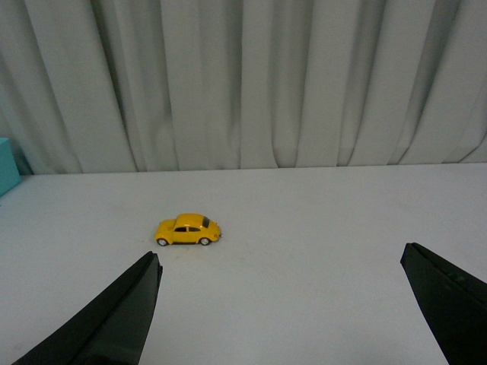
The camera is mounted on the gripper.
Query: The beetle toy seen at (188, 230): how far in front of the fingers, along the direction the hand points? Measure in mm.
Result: roughly 284 mm
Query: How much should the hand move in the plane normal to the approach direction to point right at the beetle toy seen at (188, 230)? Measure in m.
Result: left 0.092 m and down 0.215 m
